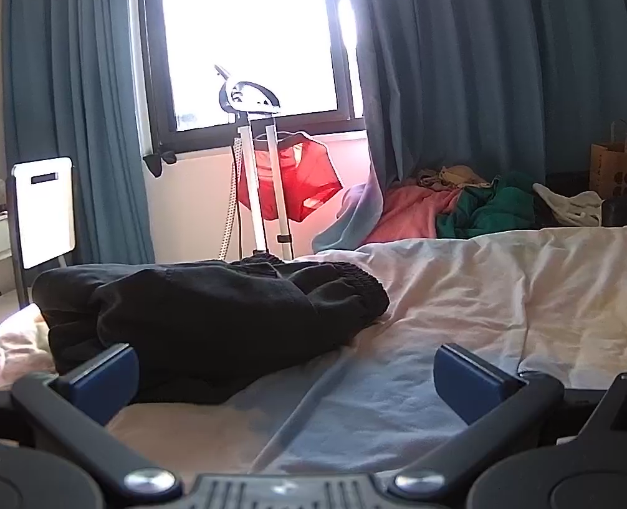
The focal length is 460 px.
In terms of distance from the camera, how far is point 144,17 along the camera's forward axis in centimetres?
193.8

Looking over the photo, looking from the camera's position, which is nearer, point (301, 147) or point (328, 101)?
point (301, 147)

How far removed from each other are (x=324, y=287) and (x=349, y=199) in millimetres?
1087

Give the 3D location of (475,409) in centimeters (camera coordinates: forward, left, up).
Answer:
(10.6, -4.0, -3.9)

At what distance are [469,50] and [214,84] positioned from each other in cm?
114.8

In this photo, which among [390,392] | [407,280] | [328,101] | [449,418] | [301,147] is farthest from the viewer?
[328,101]

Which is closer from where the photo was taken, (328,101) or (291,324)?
(291,324)

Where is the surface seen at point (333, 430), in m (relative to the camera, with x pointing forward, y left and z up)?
(0.403, -0.020, -0.160)

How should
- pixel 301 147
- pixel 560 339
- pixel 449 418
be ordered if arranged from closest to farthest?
pixel 449 418 < pixel 560 339 < pixel 301 147

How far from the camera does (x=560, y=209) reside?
1.36 metres

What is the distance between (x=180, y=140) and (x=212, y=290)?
171.6cm

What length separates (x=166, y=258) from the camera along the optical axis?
2040 millimetres

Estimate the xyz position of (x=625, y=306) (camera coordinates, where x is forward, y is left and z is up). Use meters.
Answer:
(0.558, -0.451, -0.078)

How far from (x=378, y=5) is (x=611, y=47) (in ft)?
3.56

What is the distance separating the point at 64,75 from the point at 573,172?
2352 mm

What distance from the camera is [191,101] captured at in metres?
2.05

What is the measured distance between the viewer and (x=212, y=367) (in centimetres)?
49.4

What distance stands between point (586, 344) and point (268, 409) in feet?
1.27

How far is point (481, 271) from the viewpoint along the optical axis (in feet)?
2.36

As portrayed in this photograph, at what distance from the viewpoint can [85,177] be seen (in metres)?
1.93

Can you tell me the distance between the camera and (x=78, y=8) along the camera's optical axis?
1.75 meters

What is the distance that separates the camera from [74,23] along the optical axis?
1.78 m

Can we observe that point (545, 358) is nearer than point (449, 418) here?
No
